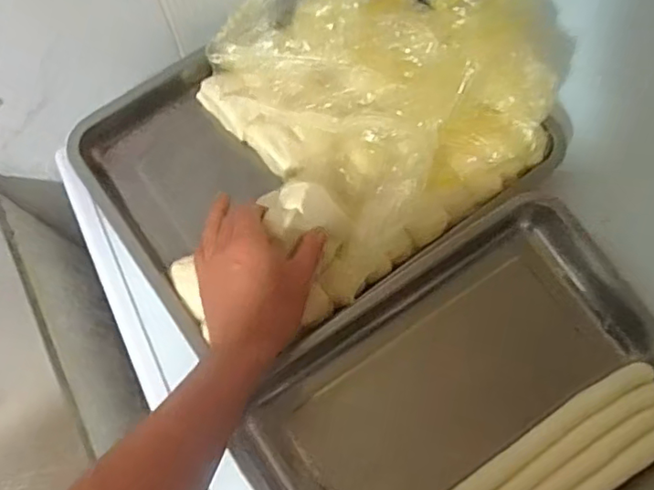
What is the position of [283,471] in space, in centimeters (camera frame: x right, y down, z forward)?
(-4.1, 21.2, 55.3)

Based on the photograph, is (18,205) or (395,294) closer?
(395,294)

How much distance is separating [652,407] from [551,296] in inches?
5.29

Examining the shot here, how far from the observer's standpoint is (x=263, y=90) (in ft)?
1.968

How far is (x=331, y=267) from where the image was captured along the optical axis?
565 millimetres

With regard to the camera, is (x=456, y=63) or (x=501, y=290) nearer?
(x=456, y=63)

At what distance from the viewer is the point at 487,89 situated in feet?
1.832

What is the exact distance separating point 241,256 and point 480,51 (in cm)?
27.9

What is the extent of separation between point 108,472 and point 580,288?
0.472 m

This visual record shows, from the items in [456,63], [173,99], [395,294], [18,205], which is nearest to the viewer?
[456,63]

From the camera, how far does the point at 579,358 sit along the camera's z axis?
591 mm

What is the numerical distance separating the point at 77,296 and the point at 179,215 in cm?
34.0

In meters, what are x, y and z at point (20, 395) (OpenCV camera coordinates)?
(-0.385, 0.188, 0.721)

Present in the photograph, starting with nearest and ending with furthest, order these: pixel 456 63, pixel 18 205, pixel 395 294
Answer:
pixel 456 63 → pixel 395 294 → pixel 18 205

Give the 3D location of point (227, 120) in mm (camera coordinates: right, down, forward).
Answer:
(-111, -139, 650)

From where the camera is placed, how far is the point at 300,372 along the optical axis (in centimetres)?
56.9

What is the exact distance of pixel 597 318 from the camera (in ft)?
1.949

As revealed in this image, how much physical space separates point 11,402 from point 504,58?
687 millimetres

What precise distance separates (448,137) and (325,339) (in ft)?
0.745

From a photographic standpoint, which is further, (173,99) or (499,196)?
(173,99)

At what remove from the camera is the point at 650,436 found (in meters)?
0.570

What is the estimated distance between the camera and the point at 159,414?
1.328 ft

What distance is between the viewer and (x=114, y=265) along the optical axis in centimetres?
61.5
